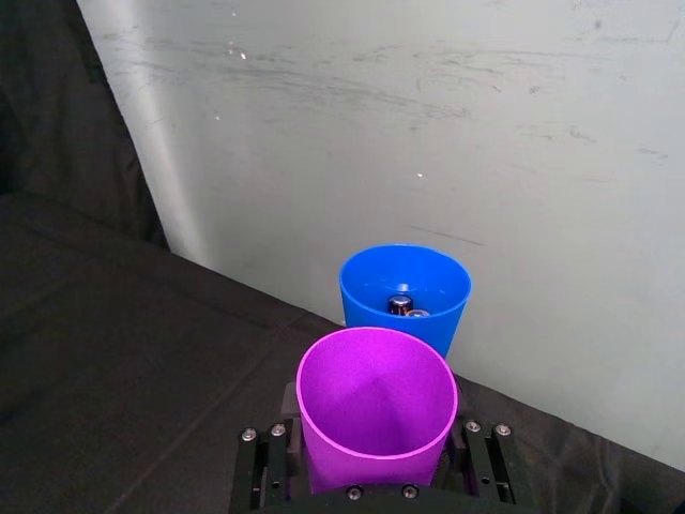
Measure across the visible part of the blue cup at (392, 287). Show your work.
Actual size ≈ 6.2 cm
Opposite edges: (340, 271), (461, 310)
Size in pixels = √((461 − 340)² + (310 − 271)²) = 127 px
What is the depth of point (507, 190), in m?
0.576
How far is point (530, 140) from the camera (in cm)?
53.1
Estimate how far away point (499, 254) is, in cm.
63.3
